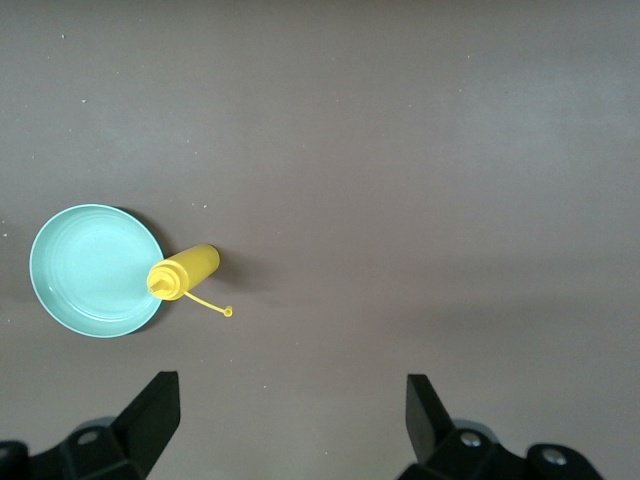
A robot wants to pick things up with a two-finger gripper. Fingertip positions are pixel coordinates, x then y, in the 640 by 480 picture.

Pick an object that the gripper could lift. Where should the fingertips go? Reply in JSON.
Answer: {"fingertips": [[147, 267], [201, 283]]}

